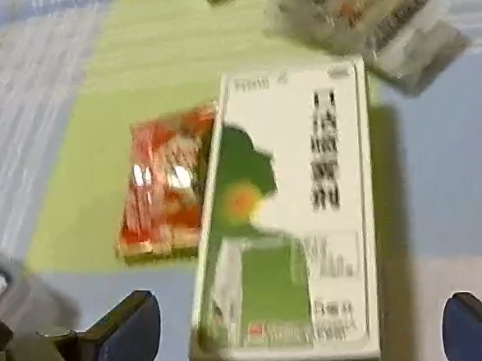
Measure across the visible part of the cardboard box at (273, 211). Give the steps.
Actual span ~ 5.5 cm
Endpoints: (204, 214), (372, 209)
Span in the image = sqrt((372 - 204)**2 + (214 - 209)**2) = 168 px
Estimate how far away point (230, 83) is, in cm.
23.6
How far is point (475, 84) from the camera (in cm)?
25.3
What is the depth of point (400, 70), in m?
0.248
